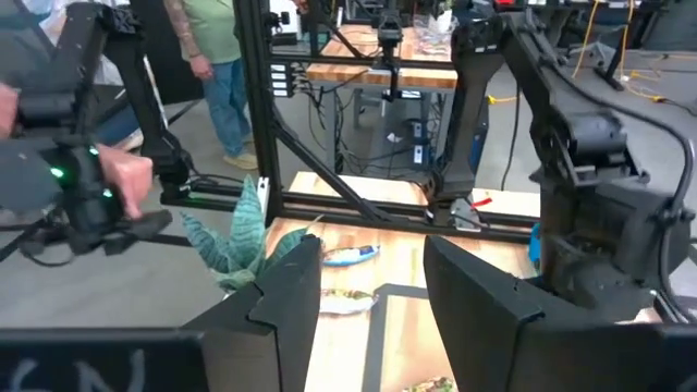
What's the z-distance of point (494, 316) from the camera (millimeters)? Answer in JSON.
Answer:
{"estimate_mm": 67}
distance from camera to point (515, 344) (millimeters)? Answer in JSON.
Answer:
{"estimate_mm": 61}
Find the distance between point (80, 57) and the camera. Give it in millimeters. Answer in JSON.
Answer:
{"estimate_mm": 461}
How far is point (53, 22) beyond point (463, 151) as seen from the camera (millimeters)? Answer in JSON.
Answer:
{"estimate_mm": 1476}
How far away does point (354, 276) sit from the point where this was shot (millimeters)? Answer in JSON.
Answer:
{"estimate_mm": 666}
